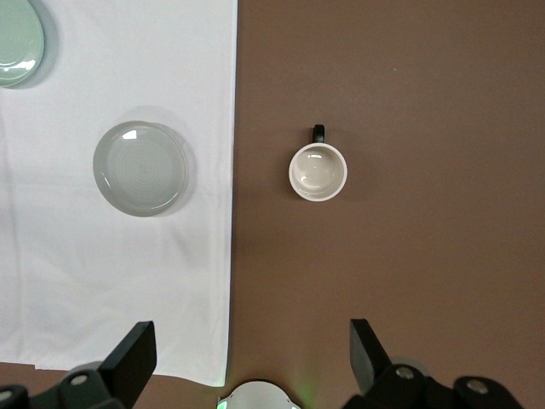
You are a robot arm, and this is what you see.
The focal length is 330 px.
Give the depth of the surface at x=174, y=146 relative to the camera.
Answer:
61.7 cm
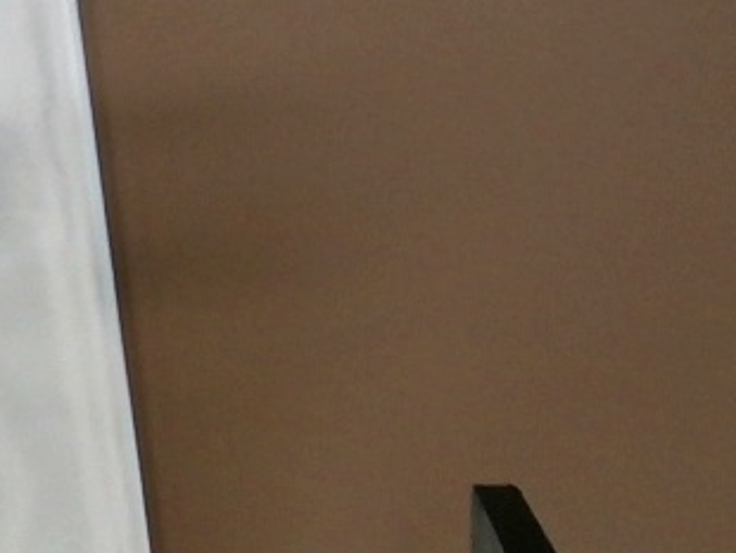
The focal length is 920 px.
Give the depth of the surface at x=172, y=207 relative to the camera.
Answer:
58.9 cm
